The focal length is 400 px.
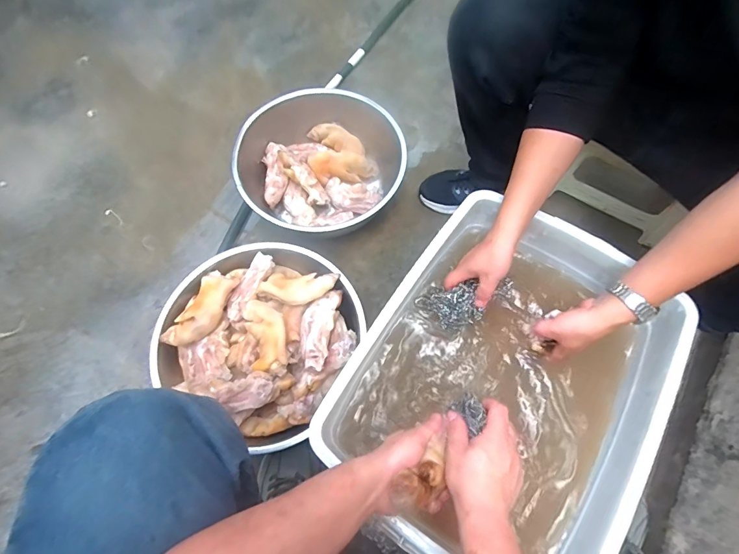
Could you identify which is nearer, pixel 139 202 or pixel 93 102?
pixel 139 202

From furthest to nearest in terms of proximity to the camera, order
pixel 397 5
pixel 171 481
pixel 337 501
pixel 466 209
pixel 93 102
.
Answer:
pixel 397 5
pixel 93 102
pixel 466 209
pixel 337 501
pixel 171 481

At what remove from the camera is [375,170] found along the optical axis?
100.4 cm

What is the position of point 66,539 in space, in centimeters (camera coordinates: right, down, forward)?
(-23.8, 20.6, 31.4)

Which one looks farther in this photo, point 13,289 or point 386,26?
point 386,26

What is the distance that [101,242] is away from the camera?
95.4 cm

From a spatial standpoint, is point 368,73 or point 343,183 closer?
point 343,183

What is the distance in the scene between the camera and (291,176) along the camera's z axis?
0.955 meters

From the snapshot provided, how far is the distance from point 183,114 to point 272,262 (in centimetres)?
58.7

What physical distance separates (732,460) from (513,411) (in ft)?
1.401

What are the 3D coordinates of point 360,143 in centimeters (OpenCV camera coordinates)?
(-2.4, -34.8, 103.8)

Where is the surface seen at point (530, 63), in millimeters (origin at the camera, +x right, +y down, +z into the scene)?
(226, -299, 561)

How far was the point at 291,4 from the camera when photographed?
3.963 ft

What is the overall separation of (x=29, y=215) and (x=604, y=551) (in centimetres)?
129.5

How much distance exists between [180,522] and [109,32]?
146.4 cm

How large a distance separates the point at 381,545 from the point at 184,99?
1.195m

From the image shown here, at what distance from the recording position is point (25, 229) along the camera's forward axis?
95.4cm

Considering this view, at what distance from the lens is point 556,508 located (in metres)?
0.568

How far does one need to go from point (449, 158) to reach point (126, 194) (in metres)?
0.821

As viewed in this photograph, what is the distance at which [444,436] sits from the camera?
1.614 feet

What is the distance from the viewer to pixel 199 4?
121.6 centimetres

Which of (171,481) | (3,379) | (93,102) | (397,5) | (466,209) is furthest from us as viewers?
(397,5)

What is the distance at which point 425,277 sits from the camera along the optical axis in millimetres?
687
